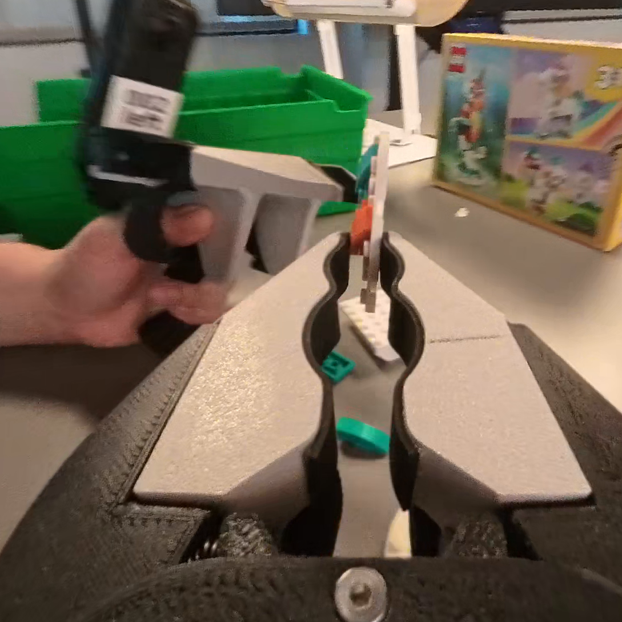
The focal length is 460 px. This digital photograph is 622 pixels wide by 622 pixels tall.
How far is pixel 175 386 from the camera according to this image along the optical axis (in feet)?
0.28

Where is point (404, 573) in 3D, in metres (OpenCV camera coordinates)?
(0.011, 0.029, 0.053)

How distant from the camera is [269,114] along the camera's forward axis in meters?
0.34

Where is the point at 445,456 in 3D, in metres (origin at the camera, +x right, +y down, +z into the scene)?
(0.021, 0.021, 0.069)

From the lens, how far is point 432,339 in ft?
0.30

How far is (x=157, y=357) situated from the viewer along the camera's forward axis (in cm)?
27.8

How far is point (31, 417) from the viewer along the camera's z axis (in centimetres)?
24.6

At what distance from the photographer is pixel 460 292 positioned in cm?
10.2

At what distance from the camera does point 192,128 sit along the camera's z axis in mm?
337

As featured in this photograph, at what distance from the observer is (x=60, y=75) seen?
7.950 ft

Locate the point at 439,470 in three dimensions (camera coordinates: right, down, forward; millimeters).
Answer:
(20, 23, 68)

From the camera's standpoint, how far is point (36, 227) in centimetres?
35.9

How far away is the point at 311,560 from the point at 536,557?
0.03m
